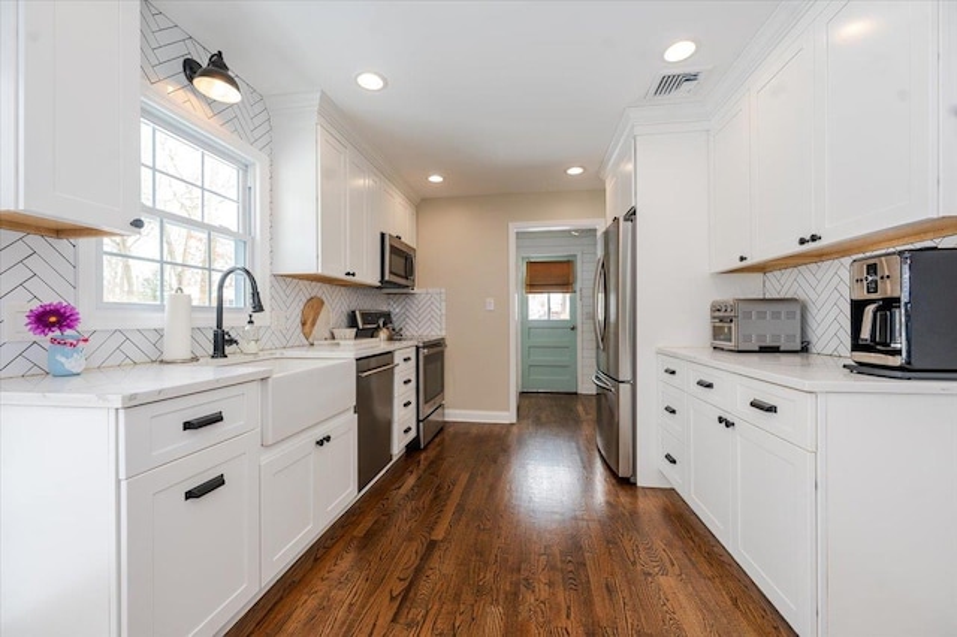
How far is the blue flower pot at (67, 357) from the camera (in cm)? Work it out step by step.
Edge pixels: (68, 332), (68, 376)
Actual size ≈ 14.3 cm
Size in pixels = 376 - 332 = 44 px
Focal length ≈ 400 px
Depth = focal length * actual size / size in pixels = 400 * 14.3 / 44 = 130.0 cm
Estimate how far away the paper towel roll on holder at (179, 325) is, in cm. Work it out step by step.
Edge pixels: (177, 288), (177, 362)
Actual size ≈ 31.3 cm
Size in pixels = 362 - 288 = 74 px
Depth = focal length * actual size / size in pixels = 400 * 31.3 / 74 = 169.2 cm
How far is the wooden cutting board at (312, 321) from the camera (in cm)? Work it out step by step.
Edge pixels: (320, 296), (306, 341)
Actual size ≈ 33.9 cm
Size in pixels = sqrt((320 - 306)^2 + (341 - 296)^2) = 47 px
Depth = focal length * actual size / size in pixels = 400 * 33.9 / 47 = 288.5 cm
